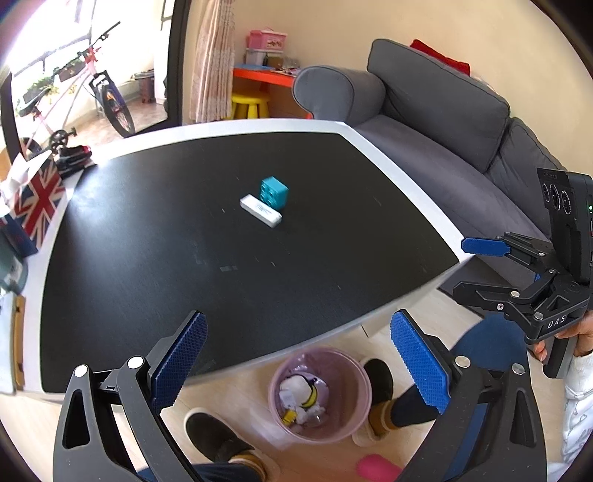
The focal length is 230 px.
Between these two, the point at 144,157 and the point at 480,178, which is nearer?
the point at 144,157

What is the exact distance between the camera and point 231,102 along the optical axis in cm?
115.9

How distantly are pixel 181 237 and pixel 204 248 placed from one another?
0.120 feet

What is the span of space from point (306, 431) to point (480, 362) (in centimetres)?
42.9

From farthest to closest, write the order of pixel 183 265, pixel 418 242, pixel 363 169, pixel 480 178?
1. pixel 480 178
2. pixel 363 169
3. pixel 418 242
4. pixel 183 265

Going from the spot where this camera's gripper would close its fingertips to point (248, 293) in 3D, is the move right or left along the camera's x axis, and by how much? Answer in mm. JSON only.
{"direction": "left", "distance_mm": 52}

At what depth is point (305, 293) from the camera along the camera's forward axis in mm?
242

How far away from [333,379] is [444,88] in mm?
1271

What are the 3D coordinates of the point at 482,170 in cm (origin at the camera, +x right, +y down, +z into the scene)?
(97.3, -43.3, 86.6)

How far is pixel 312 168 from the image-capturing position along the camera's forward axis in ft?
1.319

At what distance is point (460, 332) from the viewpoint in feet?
2.484

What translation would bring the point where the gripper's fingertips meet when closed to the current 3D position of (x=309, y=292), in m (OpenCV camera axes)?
(0.011, 0.009, 0.113)

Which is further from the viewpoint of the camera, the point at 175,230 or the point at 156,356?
the point at 175,230

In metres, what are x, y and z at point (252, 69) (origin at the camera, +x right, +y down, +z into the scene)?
(-0.277, -1.063, 0.996)

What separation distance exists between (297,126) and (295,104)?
1.155m

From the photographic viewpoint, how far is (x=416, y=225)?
14.31 inches

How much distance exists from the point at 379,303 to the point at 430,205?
300 mm

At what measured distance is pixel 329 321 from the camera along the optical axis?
227 millimetres

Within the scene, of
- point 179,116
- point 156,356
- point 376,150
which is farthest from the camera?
point 179,116

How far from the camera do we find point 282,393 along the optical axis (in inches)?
20.08

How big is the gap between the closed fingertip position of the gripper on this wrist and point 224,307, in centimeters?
11.2

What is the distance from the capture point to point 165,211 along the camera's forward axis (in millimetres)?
273

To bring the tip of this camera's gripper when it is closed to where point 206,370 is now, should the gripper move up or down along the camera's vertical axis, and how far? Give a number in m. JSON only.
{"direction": "down", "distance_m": 0.071}

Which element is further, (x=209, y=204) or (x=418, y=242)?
(x=418, y=242)

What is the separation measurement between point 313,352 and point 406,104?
1.144 m

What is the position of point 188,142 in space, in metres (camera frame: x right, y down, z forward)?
(-0.233, -0.229, 0.397)

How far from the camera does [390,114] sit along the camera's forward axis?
95.2 centimetres
